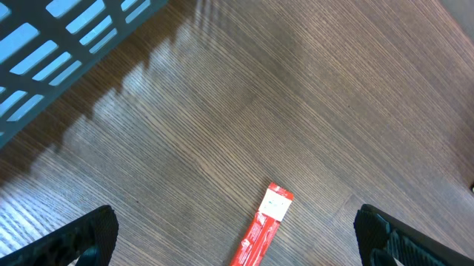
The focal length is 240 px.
The gripper's remaining advance to be level with the red packet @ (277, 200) is 127 mm.
To line the gripper up with the red packet, it needs to move 43 mm to the right.
